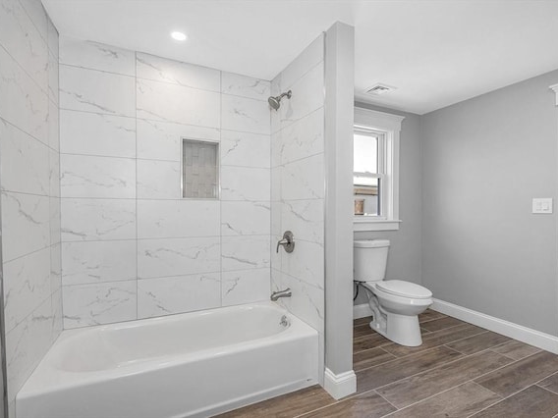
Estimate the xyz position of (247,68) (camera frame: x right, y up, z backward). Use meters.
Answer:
(-0.26, 1.15, -2.42)

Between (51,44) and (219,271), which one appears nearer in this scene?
(51,44)

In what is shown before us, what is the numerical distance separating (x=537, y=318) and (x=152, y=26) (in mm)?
3692

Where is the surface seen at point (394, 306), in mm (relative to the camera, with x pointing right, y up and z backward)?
(997, -843, -2538)

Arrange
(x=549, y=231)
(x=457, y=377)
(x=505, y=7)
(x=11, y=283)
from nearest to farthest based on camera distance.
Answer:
(x=11, y=283)
(x=505, y=7)
(x=457, y=377)
(x=549, y=231)

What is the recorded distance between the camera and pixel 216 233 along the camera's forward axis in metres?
2.45

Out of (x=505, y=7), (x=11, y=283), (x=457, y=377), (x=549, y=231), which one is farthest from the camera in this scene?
(x=549, y=231)

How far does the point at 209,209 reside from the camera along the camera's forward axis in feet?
7.96

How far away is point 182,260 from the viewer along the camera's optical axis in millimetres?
2331

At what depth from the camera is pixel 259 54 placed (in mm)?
2206

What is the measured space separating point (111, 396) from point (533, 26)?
319 centimetres

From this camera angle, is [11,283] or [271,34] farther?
[271,34]

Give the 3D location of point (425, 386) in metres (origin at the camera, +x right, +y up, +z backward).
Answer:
(0.97, -1.16, -1.93)

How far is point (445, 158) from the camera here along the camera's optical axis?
3.25 m

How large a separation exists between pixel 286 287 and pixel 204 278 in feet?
2.17

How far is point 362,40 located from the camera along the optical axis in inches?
80.6

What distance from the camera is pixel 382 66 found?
2397mm

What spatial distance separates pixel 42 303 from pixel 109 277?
0.47 m

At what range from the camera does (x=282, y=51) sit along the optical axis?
2.17 m

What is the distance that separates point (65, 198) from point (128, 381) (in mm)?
1257

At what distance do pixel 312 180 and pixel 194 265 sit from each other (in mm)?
1161

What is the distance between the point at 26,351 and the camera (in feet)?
4.77

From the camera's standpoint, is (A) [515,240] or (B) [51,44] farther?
(A) [515,240]
